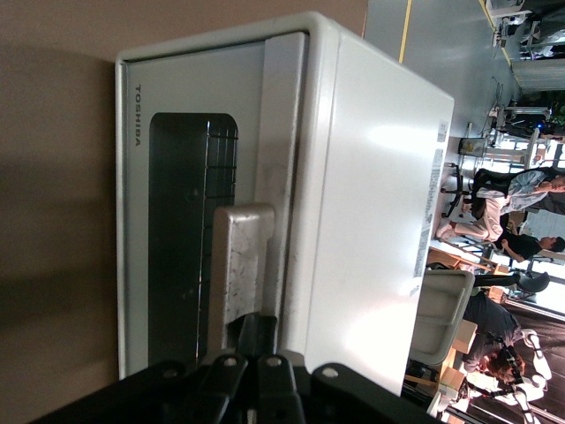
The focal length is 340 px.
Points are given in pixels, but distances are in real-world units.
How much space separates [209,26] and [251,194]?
24.1 cm

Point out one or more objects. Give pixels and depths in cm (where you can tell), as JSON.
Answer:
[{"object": "dark glass window", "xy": [181, 230]}, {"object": "silver bar handle", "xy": [240, 265], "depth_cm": 14.6}]

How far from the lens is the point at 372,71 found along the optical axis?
16.7 cm

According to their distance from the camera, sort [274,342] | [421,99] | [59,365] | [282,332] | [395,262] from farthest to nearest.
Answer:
1. [59,365]
2. [395,262]
3. [421,99]
4. [282,332]
5. [274,342]

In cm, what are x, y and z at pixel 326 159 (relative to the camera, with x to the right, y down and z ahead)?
(1.8, -2.4, 15.3)

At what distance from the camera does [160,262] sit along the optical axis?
0.266 m

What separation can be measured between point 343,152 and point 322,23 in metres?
0.056

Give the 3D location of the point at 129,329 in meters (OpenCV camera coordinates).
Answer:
(-0.130, 0.096, 0.279)

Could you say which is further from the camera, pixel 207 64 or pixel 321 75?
pixel 207 64

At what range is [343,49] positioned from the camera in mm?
146

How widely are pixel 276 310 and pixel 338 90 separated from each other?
103 mm

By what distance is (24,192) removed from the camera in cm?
23.7

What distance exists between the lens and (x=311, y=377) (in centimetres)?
10.6

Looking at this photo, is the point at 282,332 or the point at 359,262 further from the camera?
the point at 359,262

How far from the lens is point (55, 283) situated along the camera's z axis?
264 millimetres

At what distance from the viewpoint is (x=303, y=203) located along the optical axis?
0.489ft

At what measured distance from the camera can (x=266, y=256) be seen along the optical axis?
0.520 feet

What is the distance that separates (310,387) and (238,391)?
0.022 metres
